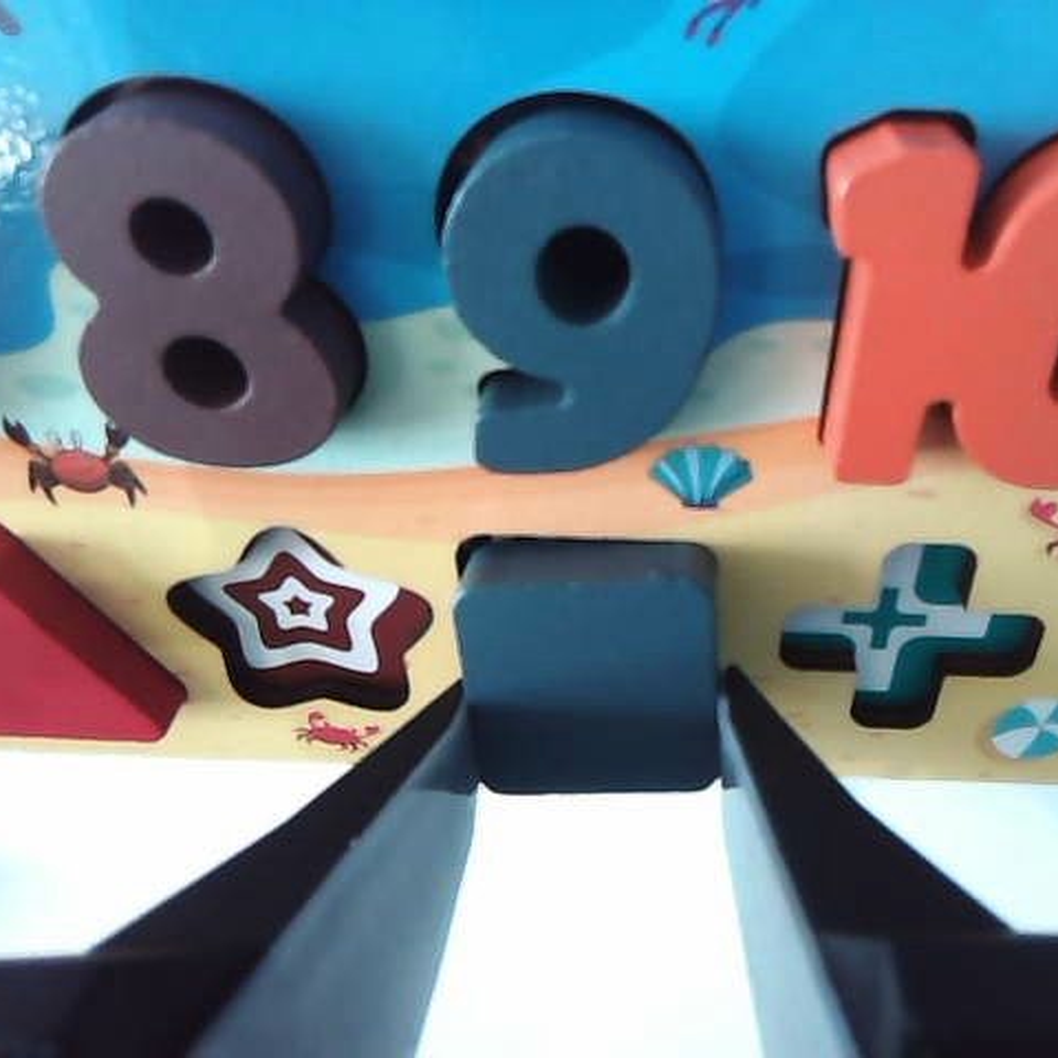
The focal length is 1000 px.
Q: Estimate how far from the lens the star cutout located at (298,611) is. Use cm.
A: 13.9 centimetres
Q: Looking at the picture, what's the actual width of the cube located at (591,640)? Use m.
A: 0.031 metres
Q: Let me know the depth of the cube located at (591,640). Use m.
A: 0.119 metres
